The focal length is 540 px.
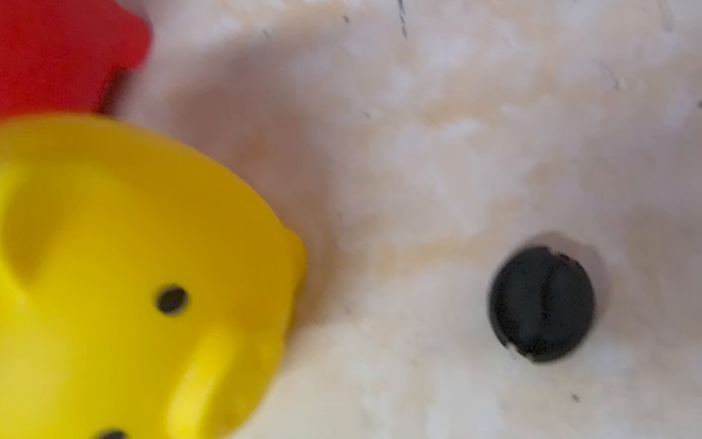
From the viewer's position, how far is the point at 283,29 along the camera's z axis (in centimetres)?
25.9

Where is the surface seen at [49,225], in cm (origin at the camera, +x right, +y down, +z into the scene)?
(-6.7, 0.1, 14.6)

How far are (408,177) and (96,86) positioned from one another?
154 millimetres

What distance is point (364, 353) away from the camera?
20.8cm

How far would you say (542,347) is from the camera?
16.9 centimetres

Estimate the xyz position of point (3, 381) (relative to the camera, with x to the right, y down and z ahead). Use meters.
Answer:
(-0.078, 0.036, 0.150)

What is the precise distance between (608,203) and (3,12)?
0.234 m

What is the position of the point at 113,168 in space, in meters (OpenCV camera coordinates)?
(-0.058, -0.012, 0.157)

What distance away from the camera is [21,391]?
0.494 ft

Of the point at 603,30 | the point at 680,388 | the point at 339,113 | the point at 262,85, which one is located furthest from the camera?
the point at 262,85

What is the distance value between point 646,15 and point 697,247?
0.081m

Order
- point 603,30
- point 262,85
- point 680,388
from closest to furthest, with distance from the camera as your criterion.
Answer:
point 680,388
point 603,30
point 262,85

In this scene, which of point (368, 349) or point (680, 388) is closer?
point (680, 388)

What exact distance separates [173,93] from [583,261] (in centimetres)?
20.9

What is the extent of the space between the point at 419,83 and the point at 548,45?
0.176 feet

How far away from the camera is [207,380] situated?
160 mm

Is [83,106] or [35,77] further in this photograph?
[83,106]

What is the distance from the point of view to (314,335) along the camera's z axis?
0.221 m

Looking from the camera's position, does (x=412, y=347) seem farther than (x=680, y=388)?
Yes

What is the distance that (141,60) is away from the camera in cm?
29.7

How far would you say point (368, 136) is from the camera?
0.226 metres

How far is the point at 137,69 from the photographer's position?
301 mm

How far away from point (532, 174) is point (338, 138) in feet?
0.279
